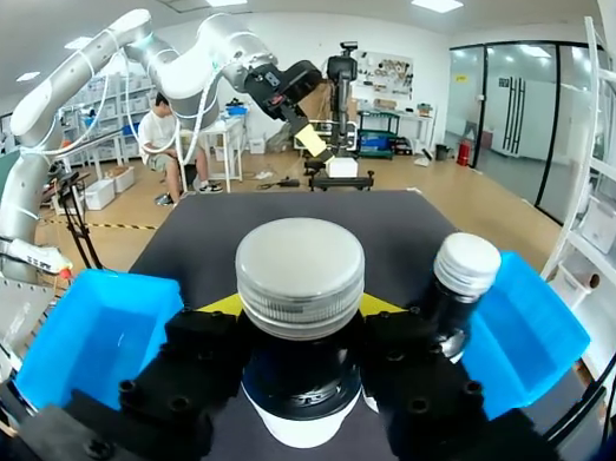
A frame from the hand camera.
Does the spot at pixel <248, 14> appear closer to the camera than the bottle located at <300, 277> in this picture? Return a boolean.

false

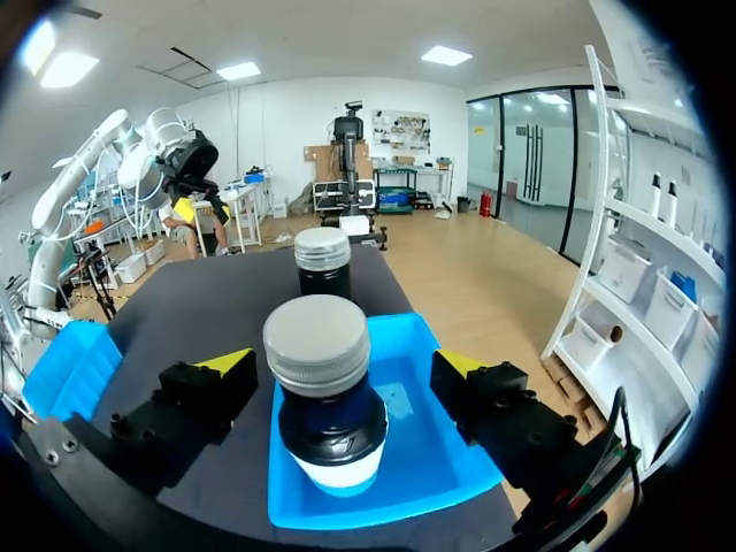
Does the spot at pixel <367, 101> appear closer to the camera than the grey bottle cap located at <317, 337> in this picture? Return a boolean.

false

